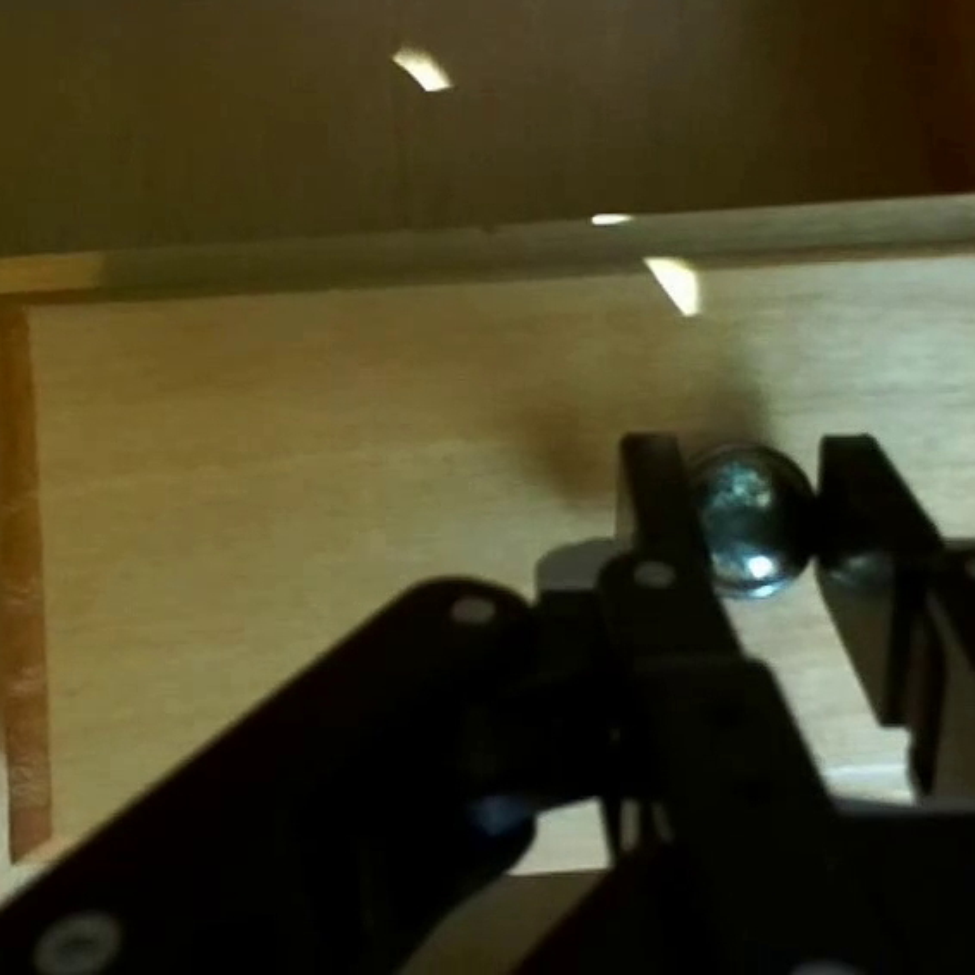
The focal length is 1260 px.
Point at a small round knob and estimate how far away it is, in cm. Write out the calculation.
Position in the image: (751, 529)
Opposite edges: (751, 445), (764, 596)
Size in the image = √((764 − 751)² + (596 − 445)²) = 152 px
True size ≈ 2.1 cm
Distance = focal length × true size ÷ size in the image = 1260 × 2.1 ÷ 152 = 17.4 cm
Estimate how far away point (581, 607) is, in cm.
13.0
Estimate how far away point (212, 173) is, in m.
0.360
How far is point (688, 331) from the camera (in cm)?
19.4
